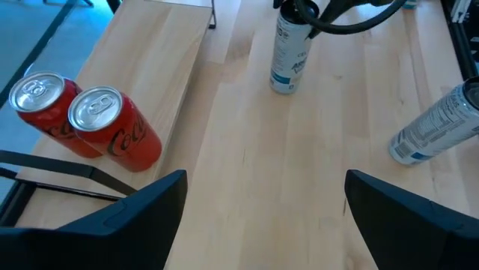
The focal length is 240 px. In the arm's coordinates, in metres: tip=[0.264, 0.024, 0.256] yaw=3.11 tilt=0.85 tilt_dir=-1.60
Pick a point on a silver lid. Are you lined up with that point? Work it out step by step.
Silver lid: pixel (37, 90)
Where the gripper would land if lowered vertically: (249, 240)
Gap right in the image ≈ -0.230 m
Gap up in the image ≈ 0.132 m
Image right, in the arm's axes = (cos(yaw), sin(yaw)) = (cos(3.11), sin(3.11)) = (-1.000, 0.032)
Image up, in the arm's axes = (-sin(yaw), cos(yaw)) = (-0.032, -1.000)
Move = gap right × image right + gap up × image up = -0.230 × (-1.000, 0.032) + 0.132 × (-0.032, -1.000) = (0.226, -0.139) m
Target = tip + move = (0.264, 0.024) + (0.226, -0.139) = (0.490, -0.115) m
Length of the move = √(0.226² + (-0.139)²) = 0.265 m
Lined up (within 0.02 m)? 0.265 ≥ 0.02, so no
